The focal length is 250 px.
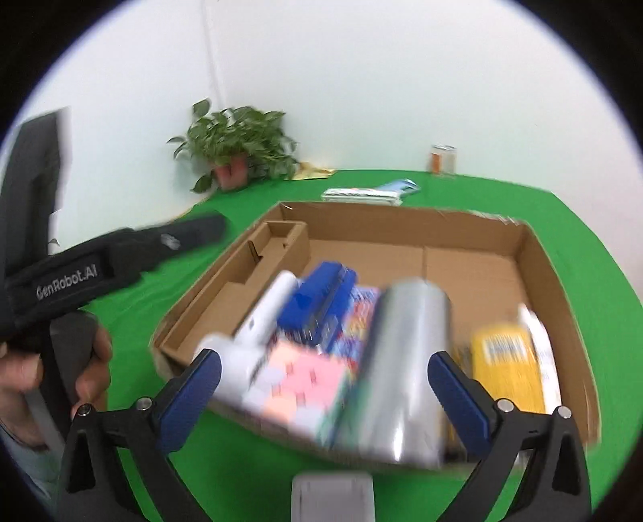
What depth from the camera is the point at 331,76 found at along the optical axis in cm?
66.9

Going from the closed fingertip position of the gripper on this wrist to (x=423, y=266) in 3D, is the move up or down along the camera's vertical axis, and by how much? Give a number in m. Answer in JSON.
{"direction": "up", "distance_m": 0.053}

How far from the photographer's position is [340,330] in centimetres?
25.2

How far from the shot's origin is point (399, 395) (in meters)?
0.140

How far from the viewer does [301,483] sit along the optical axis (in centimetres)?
14.8

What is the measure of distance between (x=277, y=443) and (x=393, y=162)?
2.986 feet

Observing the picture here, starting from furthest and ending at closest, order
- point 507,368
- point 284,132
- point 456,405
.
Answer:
point 284,132 → point 507,368 → point 456,405

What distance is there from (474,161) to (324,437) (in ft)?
3.098

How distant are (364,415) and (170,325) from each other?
23.5 centimetres

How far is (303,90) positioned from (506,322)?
0.954 metres

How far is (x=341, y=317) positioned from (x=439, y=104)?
2.695ft

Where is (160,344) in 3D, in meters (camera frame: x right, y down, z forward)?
(-0.180, 0.076, 0.224)

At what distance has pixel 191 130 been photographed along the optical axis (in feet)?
2.356

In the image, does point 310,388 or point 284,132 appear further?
point 284,132

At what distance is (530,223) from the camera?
1.453 ft

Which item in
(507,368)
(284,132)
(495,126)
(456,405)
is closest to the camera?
(456,405)

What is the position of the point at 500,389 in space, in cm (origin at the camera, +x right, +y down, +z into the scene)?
(11.9, 7.6, 12.0)

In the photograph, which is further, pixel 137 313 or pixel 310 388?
pixel 137 313

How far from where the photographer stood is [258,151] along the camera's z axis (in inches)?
31.50

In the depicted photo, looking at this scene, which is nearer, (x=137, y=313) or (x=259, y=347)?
(x=259, y=347)

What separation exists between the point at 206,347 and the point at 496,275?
0.397m

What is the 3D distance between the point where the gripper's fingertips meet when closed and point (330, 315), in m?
0.114

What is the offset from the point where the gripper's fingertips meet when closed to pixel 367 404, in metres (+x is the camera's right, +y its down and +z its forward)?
(0.028, 0.047, 0.015)

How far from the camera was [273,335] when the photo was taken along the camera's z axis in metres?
0.231

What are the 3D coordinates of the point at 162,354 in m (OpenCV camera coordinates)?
(-0.172, 0.083, 0.214)

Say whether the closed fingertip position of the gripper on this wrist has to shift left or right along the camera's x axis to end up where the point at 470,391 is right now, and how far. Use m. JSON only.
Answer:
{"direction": "right", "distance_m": 0.052}

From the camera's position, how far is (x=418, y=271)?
1.169ft
